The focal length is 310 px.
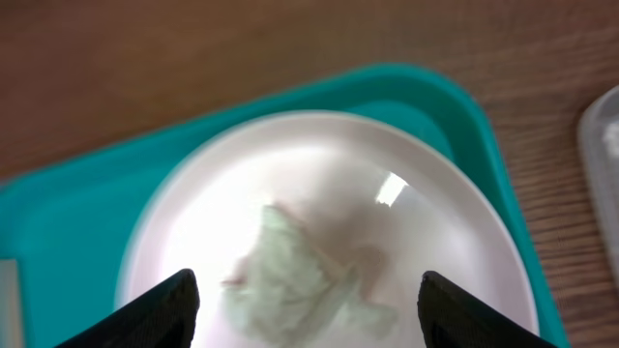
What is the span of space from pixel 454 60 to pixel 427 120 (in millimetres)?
39

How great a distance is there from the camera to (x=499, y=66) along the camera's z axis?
0.544 feet

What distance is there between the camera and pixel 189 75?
0.202 metres

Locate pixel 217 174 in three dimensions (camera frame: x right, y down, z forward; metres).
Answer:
(-0.048, 0.001, 0.168)

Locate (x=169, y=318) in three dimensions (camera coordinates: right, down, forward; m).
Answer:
(-0.034, 0.036, 0.077)

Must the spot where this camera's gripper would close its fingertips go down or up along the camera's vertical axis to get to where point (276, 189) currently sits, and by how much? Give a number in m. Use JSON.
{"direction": "up", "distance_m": 0.026}

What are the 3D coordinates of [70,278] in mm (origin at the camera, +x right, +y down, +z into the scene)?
(-150, 67, 197)

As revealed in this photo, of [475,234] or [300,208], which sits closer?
[475,234]

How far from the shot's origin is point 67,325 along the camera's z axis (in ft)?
0.632

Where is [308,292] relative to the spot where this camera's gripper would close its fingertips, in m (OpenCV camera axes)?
(0.001, 0.027, 0.067)

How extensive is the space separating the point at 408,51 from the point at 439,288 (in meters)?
0.139

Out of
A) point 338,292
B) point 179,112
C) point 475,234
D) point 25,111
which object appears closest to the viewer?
point 475,234

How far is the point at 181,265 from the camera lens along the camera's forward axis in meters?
0.172

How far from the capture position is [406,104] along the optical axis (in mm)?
168

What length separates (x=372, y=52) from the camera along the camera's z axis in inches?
7.10

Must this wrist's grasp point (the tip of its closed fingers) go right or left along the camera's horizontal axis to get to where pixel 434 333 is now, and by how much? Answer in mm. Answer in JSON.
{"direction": "right", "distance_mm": 35}

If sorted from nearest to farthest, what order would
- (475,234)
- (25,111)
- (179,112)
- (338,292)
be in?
(475,234) < (338,292) < (179,112) < (25,111)

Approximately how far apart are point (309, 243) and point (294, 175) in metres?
0.037

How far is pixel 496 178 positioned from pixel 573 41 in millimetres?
90

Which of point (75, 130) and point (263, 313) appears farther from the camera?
point (75, 130)

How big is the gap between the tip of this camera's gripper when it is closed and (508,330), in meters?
0.053

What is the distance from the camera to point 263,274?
16.8cm

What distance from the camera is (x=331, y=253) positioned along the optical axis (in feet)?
0.536

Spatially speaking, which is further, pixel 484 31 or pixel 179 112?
pixel 179 112

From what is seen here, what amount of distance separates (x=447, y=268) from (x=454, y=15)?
0.137m

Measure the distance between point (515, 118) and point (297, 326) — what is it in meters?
0.156

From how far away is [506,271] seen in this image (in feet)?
0.426
